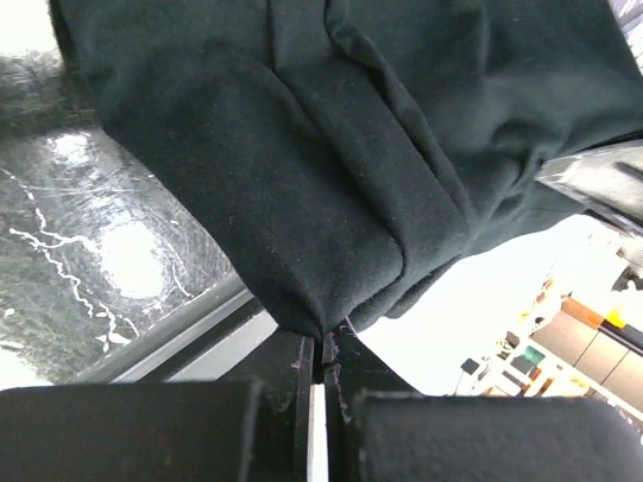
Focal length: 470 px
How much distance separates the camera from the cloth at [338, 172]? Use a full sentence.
Along the camera's viewing axis, the cloth at [338, 172] is 16.2 cm out.
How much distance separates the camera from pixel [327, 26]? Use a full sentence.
Along the camera's viewing axis, pixel [327, 26] is 19.0 cm out.
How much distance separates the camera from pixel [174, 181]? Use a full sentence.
Along the camera's viewing axis, pixel [174, 181] is 14.4 cm out.
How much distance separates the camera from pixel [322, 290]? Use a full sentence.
Along the camera's viewing axis, pixel [322, 290] is 12.7 cm out.
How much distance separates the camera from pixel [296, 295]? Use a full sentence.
Along the camera's viewing axis, pixel [296, 295] is 12.4 cm out.
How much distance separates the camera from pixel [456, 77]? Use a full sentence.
Along the camera's viewing axis, pixel [456, 77] is 21.4 cm out.
